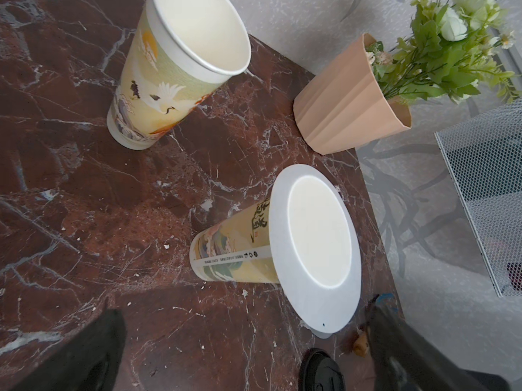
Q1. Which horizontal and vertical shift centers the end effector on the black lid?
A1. 11.1 centimeters to the right and 32.1 centimeters down.

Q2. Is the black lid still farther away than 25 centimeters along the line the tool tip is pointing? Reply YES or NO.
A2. NO.

